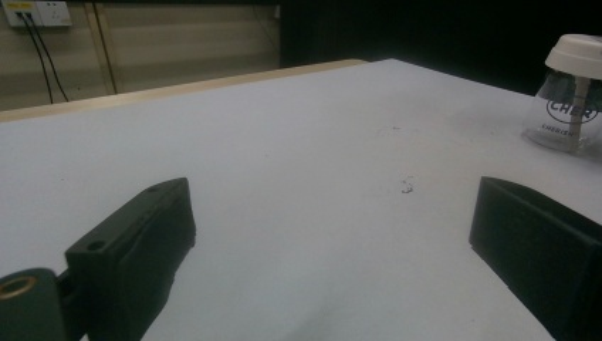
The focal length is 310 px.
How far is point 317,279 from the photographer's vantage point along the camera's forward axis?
0.598 feet

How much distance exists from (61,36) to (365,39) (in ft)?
3.63

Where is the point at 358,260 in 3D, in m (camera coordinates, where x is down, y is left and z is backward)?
(0.057, -0.036, -0.196)

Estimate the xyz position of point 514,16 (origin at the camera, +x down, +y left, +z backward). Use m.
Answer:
(-0.295, -0.408, -0.584)

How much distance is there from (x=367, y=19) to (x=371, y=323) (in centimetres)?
94.4

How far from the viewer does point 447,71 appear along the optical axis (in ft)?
2.24

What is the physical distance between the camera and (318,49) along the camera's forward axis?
1.24 m

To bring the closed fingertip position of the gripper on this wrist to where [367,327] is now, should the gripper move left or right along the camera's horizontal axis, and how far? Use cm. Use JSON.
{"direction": "right", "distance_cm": 2.5}

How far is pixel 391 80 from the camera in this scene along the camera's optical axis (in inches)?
21.60

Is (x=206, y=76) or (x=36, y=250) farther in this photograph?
(x=206, y=76)

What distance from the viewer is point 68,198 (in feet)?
0.75

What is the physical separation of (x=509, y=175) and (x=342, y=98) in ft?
0.77

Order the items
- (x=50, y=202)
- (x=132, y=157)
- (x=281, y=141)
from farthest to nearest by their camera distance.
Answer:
1. (x=281, y=141)
2. (x=132, y=157)
3. (x=50, y=202)

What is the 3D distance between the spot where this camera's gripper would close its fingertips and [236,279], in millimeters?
97

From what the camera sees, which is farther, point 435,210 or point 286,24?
point 286,24

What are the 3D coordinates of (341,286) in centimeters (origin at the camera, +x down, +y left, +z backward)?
(6.7, -2.3, -17.9)

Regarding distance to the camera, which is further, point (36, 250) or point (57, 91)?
point (57, 91)

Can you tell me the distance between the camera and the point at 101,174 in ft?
0.84

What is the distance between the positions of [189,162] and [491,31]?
0.65m

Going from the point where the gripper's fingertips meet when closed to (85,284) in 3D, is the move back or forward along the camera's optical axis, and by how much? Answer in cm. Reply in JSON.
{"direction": "back", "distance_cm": 5.6}

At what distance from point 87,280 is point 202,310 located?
4.58 inches

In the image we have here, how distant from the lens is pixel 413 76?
59.1 centimetres

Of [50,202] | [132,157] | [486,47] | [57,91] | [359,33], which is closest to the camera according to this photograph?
[50,202]

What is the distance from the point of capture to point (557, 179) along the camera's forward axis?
297 millimetres

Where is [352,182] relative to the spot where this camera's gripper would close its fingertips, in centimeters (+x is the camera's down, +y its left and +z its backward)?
(0.3, -3.6, -15.7)

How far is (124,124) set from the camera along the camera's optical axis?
1.099 ft

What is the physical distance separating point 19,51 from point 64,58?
0.13m
